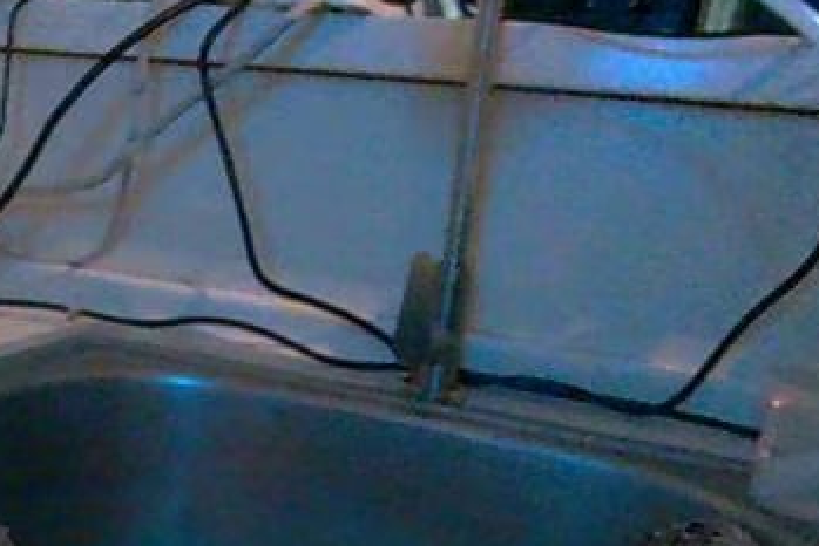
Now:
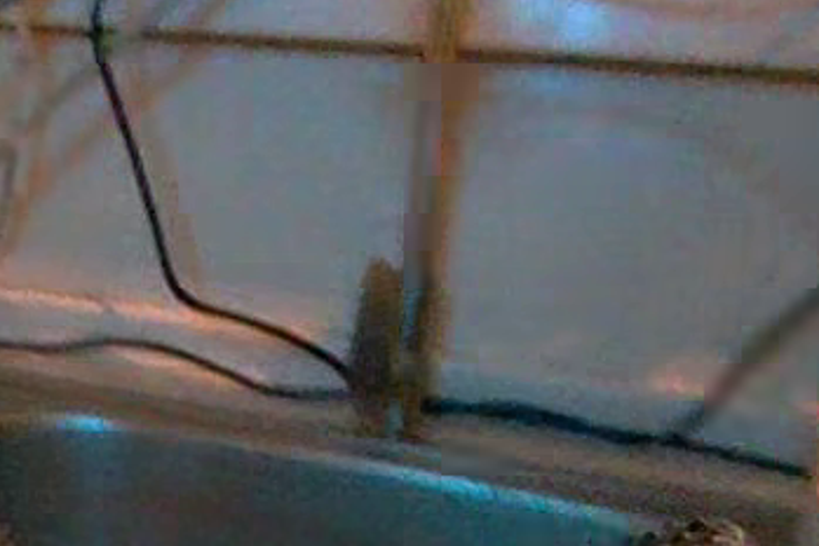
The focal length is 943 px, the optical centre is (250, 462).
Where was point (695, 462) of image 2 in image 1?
[677, 427]
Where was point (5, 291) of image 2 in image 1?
[117, 275]
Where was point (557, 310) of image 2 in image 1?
[571, 299]
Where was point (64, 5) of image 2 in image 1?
[177, 42]
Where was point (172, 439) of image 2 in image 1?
[249, 395]
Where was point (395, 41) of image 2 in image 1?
[442, 76]
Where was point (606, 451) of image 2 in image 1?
[608, 417]
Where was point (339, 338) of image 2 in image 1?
[389, 319]
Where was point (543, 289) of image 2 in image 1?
[560, 282]
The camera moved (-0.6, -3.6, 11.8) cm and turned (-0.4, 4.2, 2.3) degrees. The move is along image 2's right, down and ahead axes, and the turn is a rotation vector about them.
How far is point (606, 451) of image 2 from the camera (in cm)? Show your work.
Match in image 1: (608, 417)
Lens distortion: small
With the camera's turn undone = (608, 417) rotated by (0.4, -4.2, -2.3) degrees = (529, 399)
Shift in x = 529 - 606 = -77 px
Pixels from centre = 529 - 250 = 279 px
Depth = (focal length * move right - pixels from centre * move ahead) / shift = (943 * (-0.6) - 279 * 11.8) / (-77) = (-565.8 - 3292.2) / (-77) = -3858 / (-77) = 50.1 cm
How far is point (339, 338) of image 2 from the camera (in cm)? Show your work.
Match in image 1: (389, 319)
Lens distortion: small
With the camera's turn undone = (389, 319) rotated by (0.4, -4.2, -2.3) degrees = (313, 309)
Shift in y = 309 - 338 = -29 px
Pixels from centre = 309 - 462 = -153 px
Depth = (focal length * move down - pixels from centre * move ahead) / shift = (943 * (-3.6) - (-153) * 11.8) / (-29) = (-3394.8 - (-1805.4)) / (-29) = -1589.4 / (-29) = 54.8 cm
